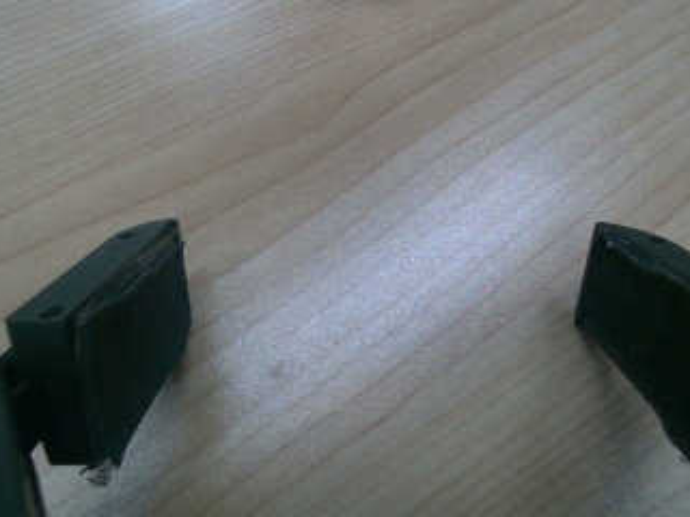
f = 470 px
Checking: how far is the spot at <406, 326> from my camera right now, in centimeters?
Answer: Around 10.1 cm.
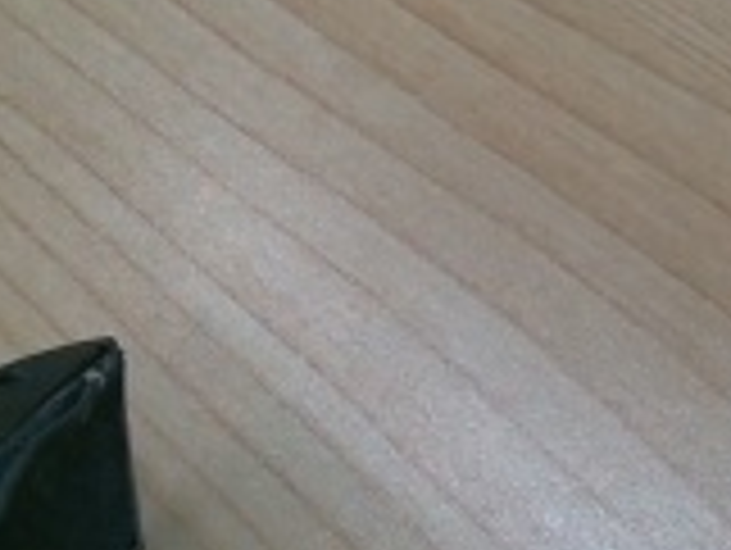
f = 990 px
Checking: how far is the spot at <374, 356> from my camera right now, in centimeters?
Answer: Around 11.0 cm.
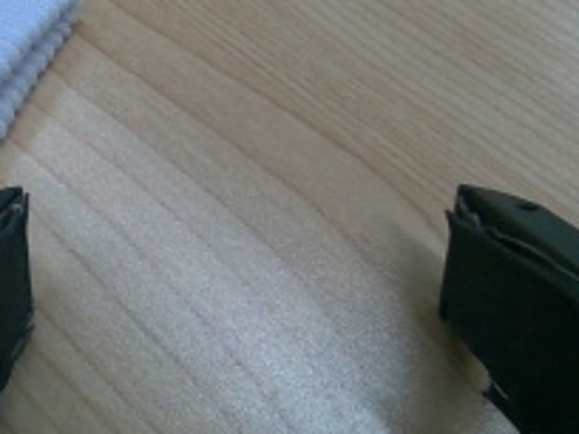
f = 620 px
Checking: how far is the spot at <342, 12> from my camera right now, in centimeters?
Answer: Around 13.8 cm.
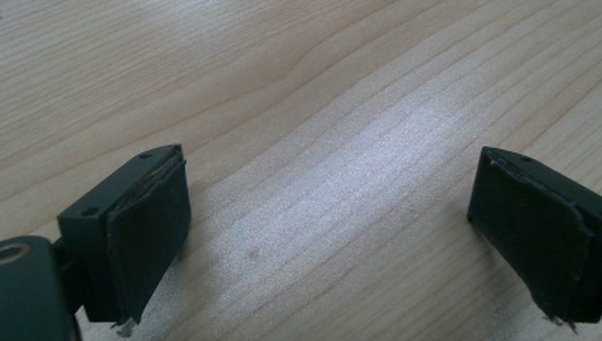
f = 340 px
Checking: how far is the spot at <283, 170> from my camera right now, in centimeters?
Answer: Around 10.8 cm.
